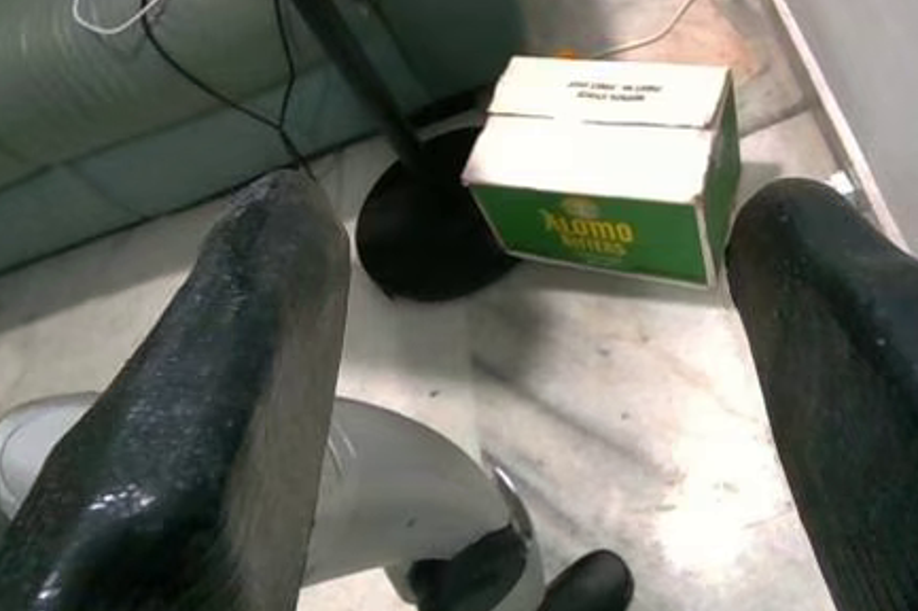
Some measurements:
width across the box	28 cm
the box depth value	89 cm
